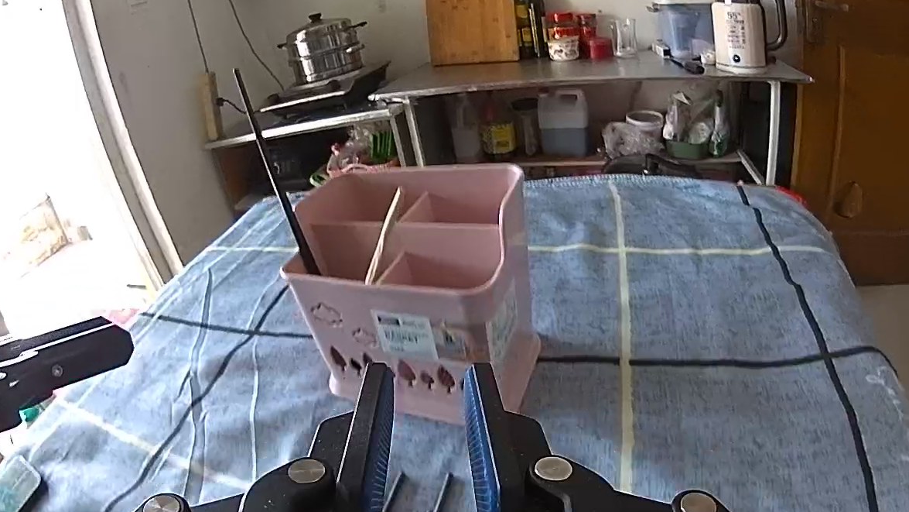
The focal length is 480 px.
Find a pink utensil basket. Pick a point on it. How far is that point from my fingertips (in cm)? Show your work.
Where the fingertips would meet: at (428, 391), depth ~ 12.9 cm
Pink utensil basket: at (447, 300), depth ~ 24.8 cm
Forward = object depth - fingertip depth = 24.8 - 12.9 = 11.9 cm
Right of the fingertips ~ 1.1 cm
Down from the fingertips ~ -1.5 cm
Total distance = sqrt(forward**2 + right**2 + down**2) = sqrt(11.9**2 + 1.1**2 + (-1.5)**2) = 12.0 cm
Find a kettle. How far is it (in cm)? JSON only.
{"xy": [739, 17], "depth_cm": 83.6}
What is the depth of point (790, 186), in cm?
107.7
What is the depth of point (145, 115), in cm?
123.3
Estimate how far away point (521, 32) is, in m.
1.395
